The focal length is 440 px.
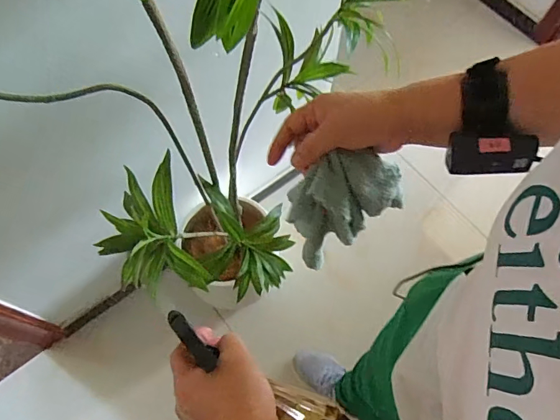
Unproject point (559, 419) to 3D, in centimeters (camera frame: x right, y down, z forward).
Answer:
(12.4, 9.3, 19.6)

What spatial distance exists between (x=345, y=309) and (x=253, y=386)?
3.479ft

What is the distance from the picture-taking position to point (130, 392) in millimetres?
1289

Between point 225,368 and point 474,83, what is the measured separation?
321 millimetres

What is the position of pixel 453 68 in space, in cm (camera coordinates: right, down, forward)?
(74.3, -60.6, 190.0)

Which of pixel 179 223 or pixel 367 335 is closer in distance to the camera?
pixel 179 223

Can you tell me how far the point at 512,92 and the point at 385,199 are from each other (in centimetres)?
15.3

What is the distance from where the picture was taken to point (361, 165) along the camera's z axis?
1.428 ft

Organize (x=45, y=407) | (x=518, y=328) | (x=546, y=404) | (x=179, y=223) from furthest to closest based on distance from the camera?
(x=45, y=407)
(x=179, y=223)
(x=518, y=328)
(x=546, y=404)

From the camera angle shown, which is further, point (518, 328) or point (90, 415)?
point (90, 415)

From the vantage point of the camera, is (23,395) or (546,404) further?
(23,395)

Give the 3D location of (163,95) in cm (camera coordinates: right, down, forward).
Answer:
(-18.9, -18.6, 71.9)

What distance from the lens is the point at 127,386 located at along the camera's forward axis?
1295 mm

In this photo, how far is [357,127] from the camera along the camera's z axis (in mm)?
419

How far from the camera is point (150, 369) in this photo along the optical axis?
133.8 centimetres

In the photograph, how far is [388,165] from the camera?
446mm

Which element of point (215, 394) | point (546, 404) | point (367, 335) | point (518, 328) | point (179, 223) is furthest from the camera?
point (367, 335)

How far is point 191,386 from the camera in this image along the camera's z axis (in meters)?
0.367

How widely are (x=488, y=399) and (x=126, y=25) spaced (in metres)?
0.608

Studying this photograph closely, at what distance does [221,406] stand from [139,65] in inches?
20.54

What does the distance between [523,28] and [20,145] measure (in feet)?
6.407

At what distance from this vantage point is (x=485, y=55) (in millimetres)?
1907

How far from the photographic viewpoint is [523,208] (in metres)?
0.249
